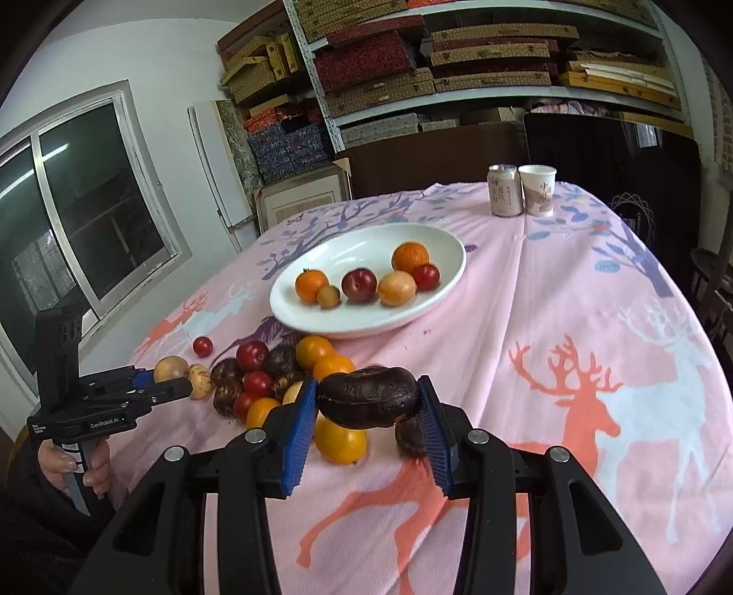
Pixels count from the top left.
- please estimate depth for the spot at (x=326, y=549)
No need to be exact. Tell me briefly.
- Looks like 5 in.
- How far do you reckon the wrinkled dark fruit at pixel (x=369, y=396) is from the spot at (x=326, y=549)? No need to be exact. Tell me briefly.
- Close to 5 in.
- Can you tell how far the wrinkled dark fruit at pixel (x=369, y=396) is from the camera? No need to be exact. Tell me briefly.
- 4 in from the camera.
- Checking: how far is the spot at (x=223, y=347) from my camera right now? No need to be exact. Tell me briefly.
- Approximately 14 in.
